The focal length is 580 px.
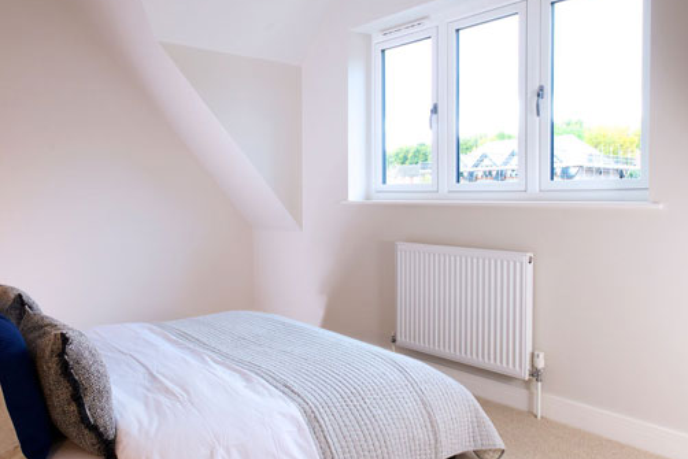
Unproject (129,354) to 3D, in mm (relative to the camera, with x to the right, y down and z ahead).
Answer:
(-882, 512, 2288)

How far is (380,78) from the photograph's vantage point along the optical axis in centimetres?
400

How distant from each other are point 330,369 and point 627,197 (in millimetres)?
1625

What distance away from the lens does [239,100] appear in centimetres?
389

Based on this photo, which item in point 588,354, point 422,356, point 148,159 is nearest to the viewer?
point 588,354

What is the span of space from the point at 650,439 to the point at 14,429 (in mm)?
2513

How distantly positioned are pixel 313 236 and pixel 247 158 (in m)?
0.75

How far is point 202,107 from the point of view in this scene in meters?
3.80

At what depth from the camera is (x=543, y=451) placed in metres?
2.56

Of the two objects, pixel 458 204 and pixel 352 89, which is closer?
pixel 458 204

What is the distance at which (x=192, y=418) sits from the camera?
1.64 m

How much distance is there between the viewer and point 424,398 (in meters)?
2.14

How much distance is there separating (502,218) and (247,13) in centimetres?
202

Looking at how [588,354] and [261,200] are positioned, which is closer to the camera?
[588,354]

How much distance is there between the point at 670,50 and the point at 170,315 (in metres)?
3.53

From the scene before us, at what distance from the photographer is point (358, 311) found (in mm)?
3985

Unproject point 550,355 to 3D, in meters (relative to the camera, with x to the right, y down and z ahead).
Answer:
(1.02, 0.63, 2.94)

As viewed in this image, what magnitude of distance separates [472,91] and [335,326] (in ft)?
6.05

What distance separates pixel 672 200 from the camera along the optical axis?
2.52 m

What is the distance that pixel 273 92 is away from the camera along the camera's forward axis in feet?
13.5

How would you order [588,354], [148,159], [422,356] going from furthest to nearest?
[148,159] → [422,356] → [588,354]

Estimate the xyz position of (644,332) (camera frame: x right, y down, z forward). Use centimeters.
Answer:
(130, 45, 262)

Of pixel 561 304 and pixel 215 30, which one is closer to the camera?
pixel 561 304
